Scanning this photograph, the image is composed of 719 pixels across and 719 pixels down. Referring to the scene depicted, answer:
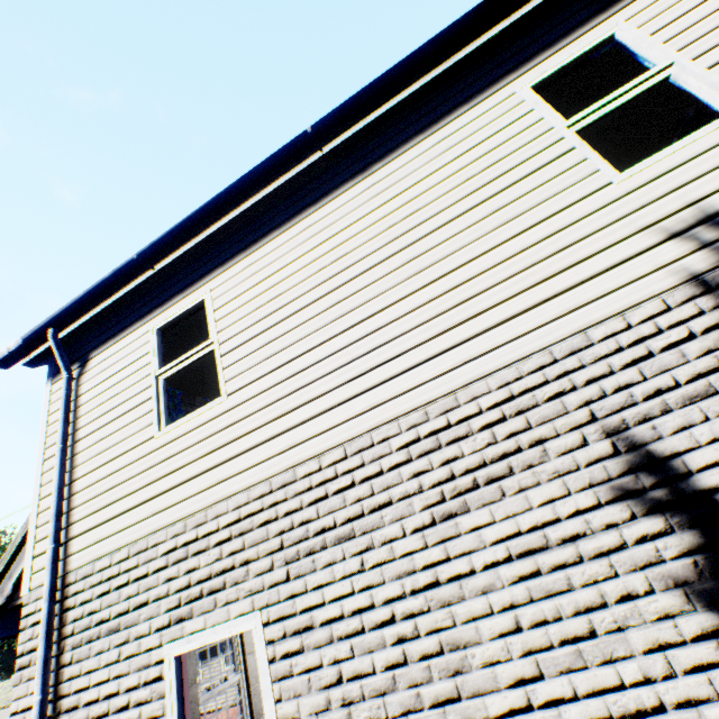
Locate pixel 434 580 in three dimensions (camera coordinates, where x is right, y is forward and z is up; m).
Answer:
(0.51, 2.45, -1.51)

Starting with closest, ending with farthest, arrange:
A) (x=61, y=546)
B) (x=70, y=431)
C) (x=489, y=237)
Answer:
(x=489, y=237)
(x=61, y=546)
(x=70, y=431)

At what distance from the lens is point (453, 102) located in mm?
3893

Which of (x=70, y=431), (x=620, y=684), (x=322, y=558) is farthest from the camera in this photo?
(x=70, y=431)

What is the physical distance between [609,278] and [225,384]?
3.60 metres

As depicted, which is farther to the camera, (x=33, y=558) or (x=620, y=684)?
(x=33, y=558)

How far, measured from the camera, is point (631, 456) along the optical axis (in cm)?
224

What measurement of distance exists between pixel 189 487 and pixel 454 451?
264 centimetres

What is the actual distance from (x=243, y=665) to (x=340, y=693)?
4.71m

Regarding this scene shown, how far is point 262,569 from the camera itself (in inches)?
118

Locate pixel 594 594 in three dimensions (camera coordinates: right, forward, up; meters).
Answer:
(1.37, 2.10, -1.37)

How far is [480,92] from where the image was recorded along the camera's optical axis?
12.4ft

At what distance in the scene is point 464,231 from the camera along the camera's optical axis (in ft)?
10.8

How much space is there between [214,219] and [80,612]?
4.50 meters

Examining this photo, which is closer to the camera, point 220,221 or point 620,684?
point 620,684

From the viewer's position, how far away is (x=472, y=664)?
87.3 inches

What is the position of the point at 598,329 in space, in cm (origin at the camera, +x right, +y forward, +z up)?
(170, 256, 21)

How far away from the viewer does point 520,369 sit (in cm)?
269

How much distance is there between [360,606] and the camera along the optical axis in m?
2.59

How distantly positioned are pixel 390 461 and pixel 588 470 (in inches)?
52.8

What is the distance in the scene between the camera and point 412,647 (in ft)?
7.79

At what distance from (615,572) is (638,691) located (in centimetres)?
55

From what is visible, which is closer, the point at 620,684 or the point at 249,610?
the point at 620,684
